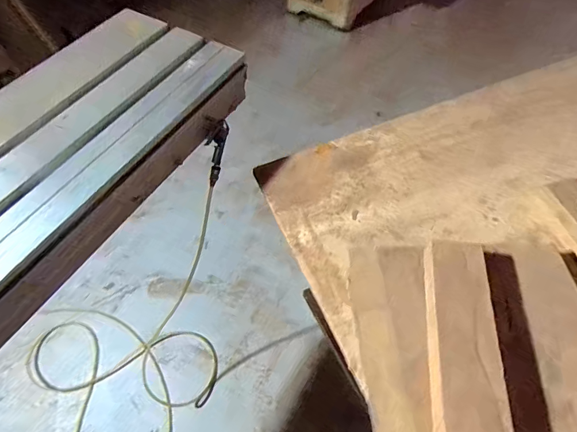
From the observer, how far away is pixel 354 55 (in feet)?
6.76

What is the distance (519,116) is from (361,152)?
0.44m

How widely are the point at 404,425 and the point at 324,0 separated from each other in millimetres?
2406

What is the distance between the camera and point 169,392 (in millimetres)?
1299

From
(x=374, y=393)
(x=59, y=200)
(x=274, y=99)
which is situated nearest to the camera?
(x=374, y=393)

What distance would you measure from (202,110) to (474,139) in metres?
0.65

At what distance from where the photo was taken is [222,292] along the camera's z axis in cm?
147.8

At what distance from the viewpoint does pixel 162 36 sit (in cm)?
90.2

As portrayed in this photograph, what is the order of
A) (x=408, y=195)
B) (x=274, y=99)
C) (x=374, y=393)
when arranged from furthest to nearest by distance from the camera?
(x=274, y=99)
(x=408, y=195)
(x=374, y=393)

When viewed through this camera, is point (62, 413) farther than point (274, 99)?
No

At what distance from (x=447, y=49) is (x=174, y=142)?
1980 mm

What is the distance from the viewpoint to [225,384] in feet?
4.33

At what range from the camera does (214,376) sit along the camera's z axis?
133.0 centimetres

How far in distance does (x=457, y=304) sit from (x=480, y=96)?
0.69 m

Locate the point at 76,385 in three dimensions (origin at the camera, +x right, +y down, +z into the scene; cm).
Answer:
(-69.0, 54.8, 132.1)

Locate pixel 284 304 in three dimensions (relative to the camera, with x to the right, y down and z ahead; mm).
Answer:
(-13, 321, 1451)

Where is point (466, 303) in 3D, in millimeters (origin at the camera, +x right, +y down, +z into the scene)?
(275, 133, 601)

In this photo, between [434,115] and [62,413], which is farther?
[62,413]

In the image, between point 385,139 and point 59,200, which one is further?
point 385,139

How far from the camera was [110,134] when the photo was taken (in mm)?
701

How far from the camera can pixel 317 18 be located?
2.48 meters

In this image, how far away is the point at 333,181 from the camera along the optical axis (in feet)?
2.83

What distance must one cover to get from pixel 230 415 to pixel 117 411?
0.36 metres
